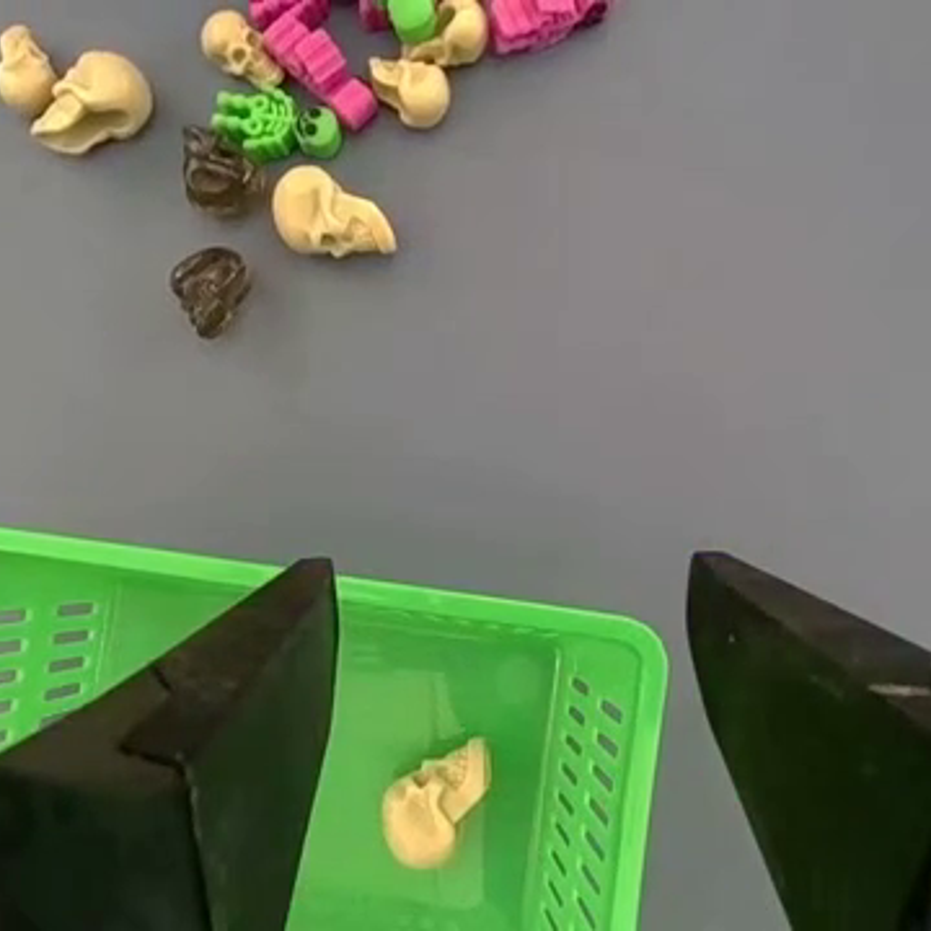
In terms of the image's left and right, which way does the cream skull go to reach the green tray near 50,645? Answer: left
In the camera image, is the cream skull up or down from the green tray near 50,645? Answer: down
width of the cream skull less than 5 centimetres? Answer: yes
